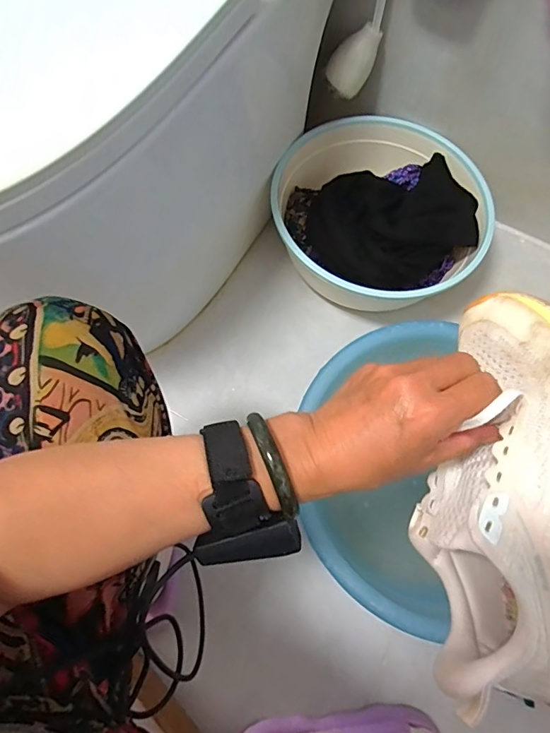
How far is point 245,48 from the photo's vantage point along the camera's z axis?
49.8 centimetres

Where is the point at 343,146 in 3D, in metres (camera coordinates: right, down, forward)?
(0.122, -0.389, 0.801)

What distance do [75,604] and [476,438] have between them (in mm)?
299

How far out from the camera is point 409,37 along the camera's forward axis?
693 millimetres

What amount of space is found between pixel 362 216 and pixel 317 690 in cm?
71.4

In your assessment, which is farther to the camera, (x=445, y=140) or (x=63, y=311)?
(x=445, y=140)

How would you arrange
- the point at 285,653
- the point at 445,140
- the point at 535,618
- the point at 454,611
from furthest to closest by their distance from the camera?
the point at 445,140, the point at 285,653, the point at 454,611, the point at 535,618

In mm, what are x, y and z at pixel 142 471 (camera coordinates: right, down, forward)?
(-76, 60, 259)

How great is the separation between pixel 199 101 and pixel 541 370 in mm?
406

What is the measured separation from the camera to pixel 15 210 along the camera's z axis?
0.363 metres

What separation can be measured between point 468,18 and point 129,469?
756 millimetres

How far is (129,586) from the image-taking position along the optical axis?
1.169 feet

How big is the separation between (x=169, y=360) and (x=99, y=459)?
49.4 cm

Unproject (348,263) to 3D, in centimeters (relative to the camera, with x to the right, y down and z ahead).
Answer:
(12.2, -17.1, 75.5)

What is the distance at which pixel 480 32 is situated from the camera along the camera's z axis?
2.116 ft

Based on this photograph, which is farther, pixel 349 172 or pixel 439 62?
pixel 349 172

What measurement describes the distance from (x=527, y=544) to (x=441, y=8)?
73.0 cm

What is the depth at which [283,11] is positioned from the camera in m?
0.522

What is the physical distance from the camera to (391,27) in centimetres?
69.0

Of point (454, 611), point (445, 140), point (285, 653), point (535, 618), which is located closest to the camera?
point (535, 618)

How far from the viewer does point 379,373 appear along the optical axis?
0.936 ft

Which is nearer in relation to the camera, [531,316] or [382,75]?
[531,316]

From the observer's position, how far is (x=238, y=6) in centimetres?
44.7
